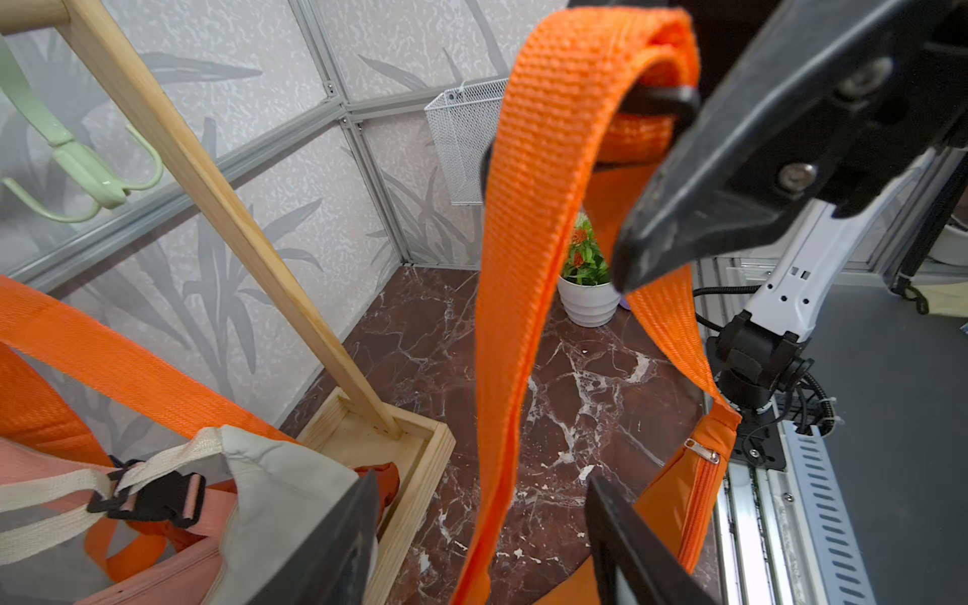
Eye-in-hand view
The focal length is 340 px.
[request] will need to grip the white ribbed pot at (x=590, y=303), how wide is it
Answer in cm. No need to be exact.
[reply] 10 cm
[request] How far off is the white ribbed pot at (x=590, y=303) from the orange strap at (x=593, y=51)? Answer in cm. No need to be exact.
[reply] 58 cm
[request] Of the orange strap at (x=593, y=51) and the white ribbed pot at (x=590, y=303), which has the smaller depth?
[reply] the orange strap
